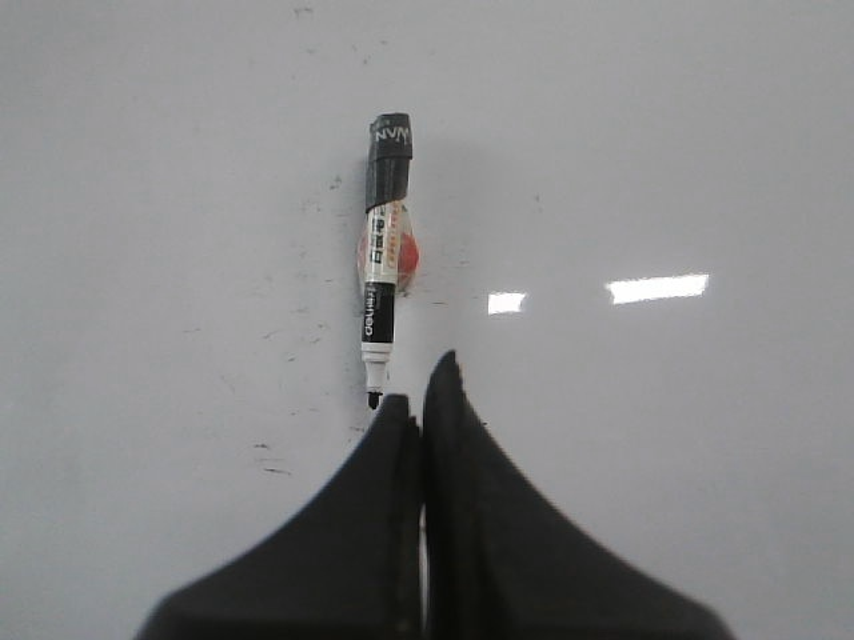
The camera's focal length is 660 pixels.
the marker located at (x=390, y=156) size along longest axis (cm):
14
